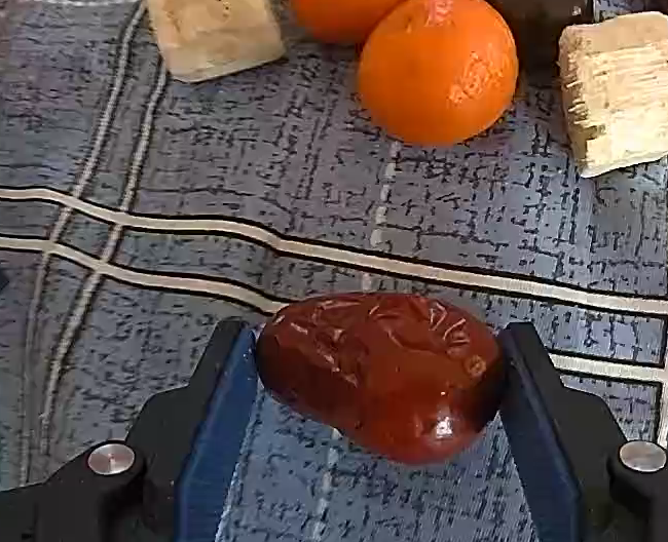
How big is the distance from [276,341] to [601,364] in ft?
0.220

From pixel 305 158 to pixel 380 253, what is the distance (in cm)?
3.1

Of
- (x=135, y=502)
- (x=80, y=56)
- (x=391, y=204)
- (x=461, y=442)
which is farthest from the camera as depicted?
(x=80, y=56)

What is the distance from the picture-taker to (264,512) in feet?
0.429

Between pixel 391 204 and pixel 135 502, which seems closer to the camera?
pixel 135 502

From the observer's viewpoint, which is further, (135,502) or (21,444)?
(21,444)

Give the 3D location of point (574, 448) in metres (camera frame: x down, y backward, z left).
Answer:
(0.026, -0.083, -0.034)

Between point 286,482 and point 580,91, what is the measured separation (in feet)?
0.333

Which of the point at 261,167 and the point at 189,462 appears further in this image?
the point at 261,167

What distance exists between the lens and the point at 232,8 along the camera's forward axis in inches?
5.49

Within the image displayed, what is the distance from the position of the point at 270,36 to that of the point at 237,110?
0.022 m

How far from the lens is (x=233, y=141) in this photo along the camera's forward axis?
15.6 cm

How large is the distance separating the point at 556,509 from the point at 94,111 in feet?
0.512

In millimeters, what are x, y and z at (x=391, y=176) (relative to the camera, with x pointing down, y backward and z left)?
(-22, -147, -13)

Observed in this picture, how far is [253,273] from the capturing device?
14.5cm

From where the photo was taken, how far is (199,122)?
161 mm

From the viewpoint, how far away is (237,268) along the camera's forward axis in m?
0.146

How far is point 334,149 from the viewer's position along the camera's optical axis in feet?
0.496

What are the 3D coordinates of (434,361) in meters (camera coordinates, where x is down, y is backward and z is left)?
(0.016, -0.106, -0.017)

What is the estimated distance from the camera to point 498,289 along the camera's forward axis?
0.133 metres

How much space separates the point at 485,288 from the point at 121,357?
86mm

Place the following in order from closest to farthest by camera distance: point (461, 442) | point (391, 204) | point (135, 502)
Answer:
1. point (135, 502)
2. point (461, 442)
3. point (391, 204)

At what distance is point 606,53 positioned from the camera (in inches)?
4.43
